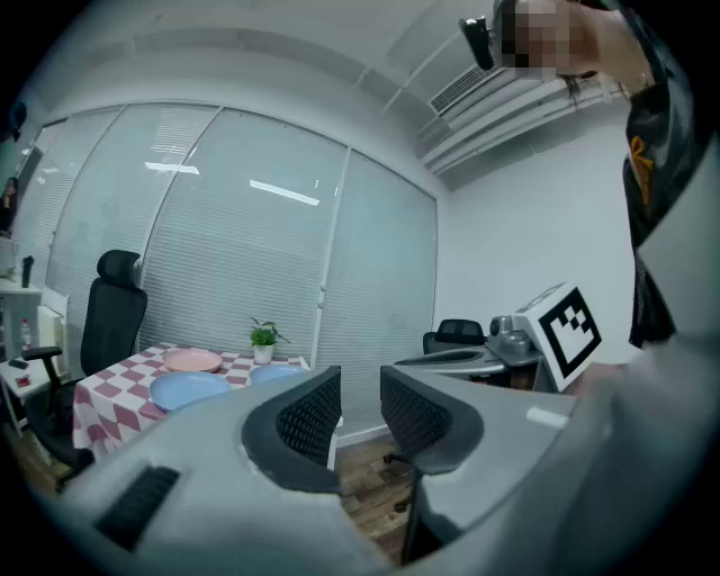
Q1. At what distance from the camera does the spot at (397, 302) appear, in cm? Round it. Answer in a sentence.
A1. Looking through the camera, the spot at (397, 302) is about 137 centimetres away.

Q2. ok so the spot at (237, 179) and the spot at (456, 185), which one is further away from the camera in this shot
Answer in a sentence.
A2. Of the spot at (237, 179) and the spot at (456, 185), the one sitting further away is the spot at (456, 185).

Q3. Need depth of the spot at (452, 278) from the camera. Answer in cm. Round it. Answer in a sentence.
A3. Relative to the camera, the spot at (452, 278) sits at a depth of 162 centimetres.

